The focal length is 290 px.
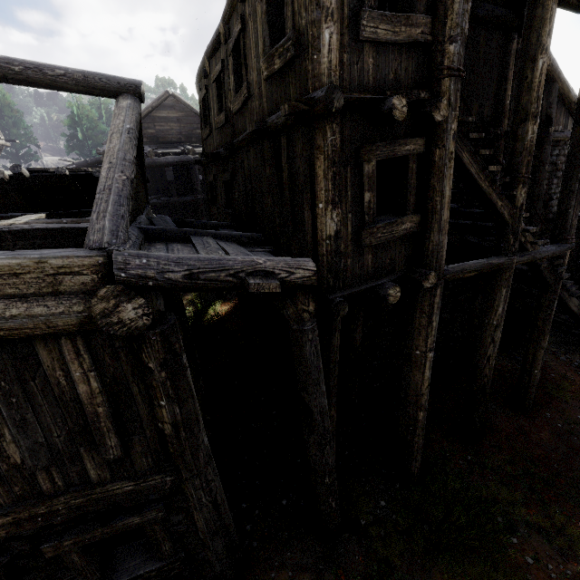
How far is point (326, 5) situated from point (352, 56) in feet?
2.09

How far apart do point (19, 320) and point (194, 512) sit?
3562 millimetres

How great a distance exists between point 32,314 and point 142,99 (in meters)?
5.59

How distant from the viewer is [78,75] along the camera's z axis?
579 cm

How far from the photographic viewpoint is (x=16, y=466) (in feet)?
10.8

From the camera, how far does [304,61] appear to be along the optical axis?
414cm

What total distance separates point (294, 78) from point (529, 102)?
4540 millimetres

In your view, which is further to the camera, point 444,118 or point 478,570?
point 478,570

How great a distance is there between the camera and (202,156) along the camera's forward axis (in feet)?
29.7

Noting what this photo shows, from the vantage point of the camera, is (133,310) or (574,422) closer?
(133,310)

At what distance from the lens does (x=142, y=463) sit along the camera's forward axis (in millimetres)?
3826

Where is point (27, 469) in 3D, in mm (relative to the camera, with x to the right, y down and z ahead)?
(-2956, 2027, 3268)

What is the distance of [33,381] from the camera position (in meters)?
3.13

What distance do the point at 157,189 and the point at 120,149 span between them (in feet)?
52.4

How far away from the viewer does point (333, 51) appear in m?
3.79

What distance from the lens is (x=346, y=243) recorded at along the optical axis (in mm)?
4699

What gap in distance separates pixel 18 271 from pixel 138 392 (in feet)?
5.92

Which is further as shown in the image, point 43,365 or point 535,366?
point 535,366

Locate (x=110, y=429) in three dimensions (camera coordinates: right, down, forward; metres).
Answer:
(-2.14, 1.66, 3.45)

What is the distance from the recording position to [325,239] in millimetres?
4484

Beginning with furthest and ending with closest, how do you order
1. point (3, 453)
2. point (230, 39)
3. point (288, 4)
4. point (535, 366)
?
point (535, 366)
point (230, 39)
point (288, 4)
point (3, 453)

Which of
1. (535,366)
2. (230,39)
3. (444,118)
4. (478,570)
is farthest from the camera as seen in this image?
(535,366)

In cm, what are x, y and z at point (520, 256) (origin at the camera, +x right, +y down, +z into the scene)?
(522, -77, 656)
